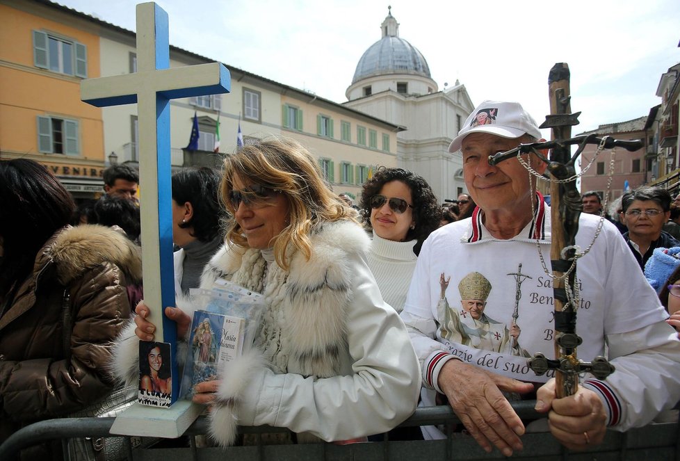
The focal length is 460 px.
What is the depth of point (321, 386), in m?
0.96
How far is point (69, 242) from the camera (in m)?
1.29
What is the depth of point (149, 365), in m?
0.97
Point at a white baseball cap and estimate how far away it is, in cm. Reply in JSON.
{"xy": [497, 122], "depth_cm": 111.4}
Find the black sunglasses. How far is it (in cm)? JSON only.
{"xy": [251, 195], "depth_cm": 112.5}
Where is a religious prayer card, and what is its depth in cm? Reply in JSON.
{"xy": [211, 348], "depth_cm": 97.0}
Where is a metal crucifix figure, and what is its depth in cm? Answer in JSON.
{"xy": [564, 232], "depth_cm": 80.9}
